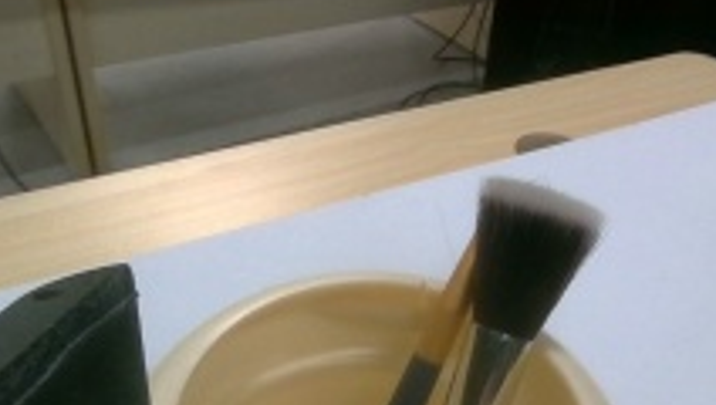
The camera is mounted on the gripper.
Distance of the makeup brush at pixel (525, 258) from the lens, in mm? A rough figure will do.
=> Maybe 145 mm.
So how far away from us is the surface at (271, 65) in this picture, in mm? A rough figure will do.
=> It's about 1857 mm away.
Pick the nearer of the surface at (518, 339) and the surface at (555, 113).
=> The surface at (518, 339), it seems.
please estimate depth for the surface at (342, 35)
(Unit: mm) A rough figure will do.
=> About 1938 mm from the camera.
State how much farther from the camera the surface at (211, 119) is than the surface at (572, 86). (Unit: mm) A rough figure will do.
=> The gap is 1180 mm.
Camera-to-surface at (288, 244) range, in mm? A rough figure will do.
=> It's 334 mm away.
